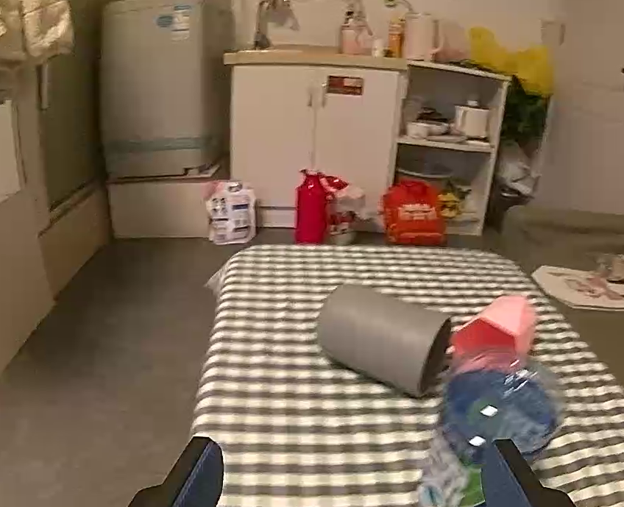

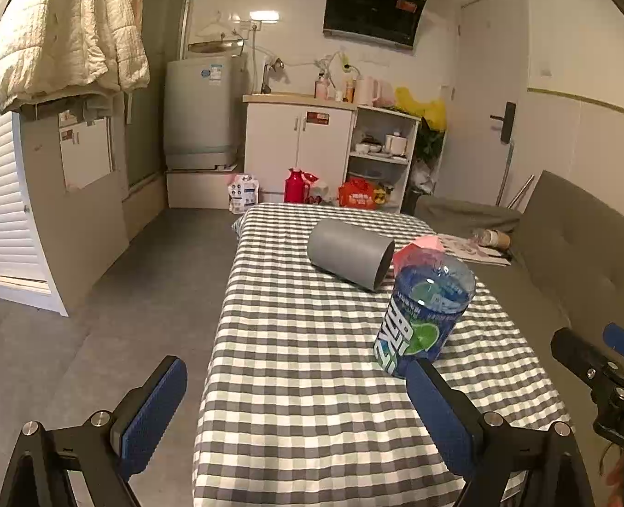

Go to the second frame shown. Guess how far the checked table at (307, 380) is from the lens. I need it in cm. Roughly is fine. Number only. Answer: 23
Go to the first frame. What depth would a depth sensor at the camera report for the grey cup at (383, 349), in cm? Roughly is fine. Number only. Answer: 34
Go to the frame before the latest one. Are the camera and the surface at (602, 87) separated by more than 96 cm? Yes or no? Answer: yes
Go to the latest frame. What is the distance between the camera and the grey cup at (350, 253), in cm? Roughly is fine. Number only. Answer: 34
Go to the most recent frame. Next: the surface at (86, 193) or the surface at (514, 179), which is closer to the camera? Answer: surface at (86, 193)
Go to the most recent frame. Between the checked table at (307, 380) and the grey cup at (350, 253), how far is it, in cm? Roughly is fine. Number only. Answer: 17
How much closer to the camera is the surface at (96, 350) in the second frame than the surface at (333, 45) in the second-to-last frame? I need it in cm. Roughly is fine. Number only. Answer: 139
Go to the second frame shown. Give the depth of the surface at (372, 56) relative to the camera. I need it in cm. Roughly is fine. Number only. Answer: 186
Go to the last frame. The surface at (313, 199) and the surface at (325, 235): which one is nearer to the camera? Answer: surface at (325, 235)
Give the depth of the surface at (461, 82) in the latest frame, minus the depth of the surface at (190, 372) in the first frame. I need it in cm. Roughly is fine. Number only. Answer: 54
